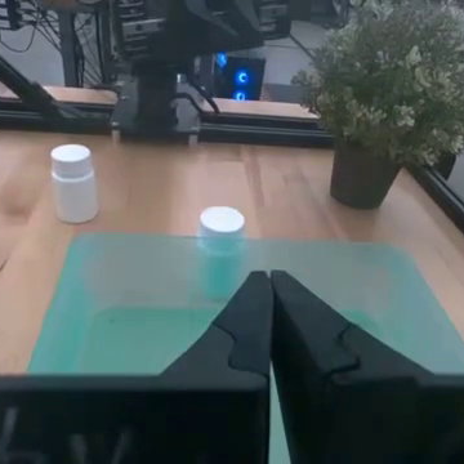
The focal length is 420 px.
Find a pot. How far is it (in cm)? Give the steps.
Position in the image: (364, 173)
Edge pixels: (333, 166), (387, 192)
Size in pixels = √((387 - 333)² + (192 - 166)²) = 60 px
Physical size ≈ 7.0 cm
Depth = focal length × physical size / size in pixels = 420 × 7.0 / 60 = 49.0 cm
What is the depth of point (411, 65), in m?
0.373
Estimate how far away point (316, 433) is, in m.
0.069
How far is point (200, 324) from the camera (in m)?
0.332
